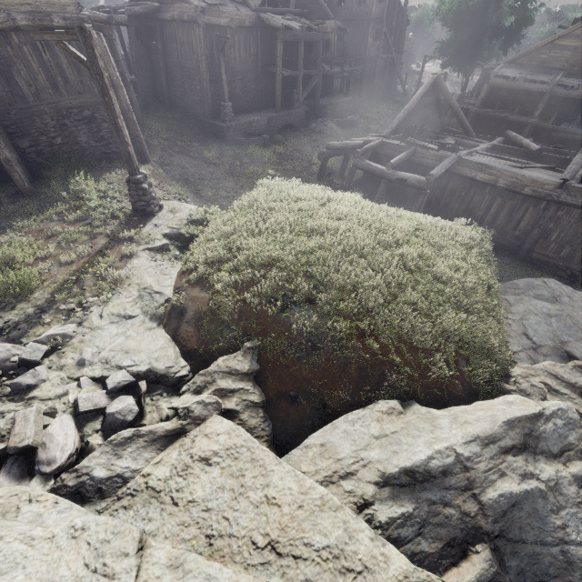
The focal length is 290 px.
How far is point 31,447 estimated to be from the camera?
452cm

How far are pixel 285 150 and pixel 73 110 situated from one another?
12.9 m

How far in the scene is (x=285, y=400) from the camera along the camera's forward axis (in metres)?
6.02

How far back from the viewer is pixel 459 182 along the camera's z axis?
1516 cm

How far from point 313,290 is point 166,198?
7.77m

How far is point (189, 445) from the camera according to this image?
4863mm

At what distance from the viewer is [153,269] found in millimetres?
7992

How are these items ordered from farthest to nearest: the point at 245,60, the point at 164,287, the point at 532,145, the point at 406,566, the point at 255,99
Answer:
the point at 255,99 > the point at 245,60 > the point at 532,145 > the point at 164,287 > the point at 406,566

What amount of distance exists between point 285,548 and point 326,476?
44.4 inches

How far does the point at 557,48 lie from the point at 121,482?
124ft

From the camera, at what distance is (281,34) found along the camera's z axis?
2034 centimetres

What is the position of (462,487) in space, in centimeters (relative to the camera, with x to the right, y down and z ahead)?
(272, 313, 462)

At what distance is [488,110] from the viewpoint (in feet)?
83.8

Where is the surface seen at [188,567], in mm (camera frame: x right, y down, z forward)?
(-1192, 3226, 3391)

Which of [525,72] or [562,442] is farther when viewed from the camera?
[525,72]

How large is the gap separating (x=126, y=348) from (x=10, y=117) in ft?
38.6

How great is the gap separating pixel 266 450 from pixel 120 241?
738cm

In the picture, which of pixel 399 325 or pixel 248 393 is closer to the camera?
pixel 248 393

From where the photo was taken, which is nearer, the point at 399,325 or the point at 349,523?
the point at 349,523

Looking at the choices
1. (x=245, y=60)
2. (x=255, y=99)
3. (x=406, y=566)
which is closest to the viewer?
(x=406, y=566)

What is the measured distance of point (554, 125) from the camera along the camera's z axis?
933 inches

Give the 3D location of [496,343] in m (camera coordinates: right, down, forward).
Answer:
(4.78, 1.22, 6.78)

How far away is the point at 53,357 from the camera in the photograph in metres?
5.79
